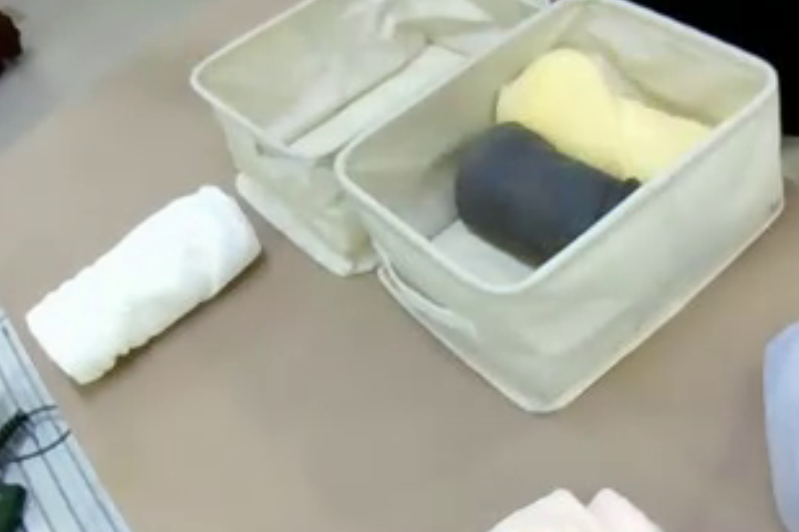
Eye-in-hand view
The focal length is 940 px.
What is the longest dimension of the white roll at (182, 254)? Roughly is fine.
21 centimeters

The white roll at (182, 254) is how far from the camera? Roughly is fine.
79 centimeters

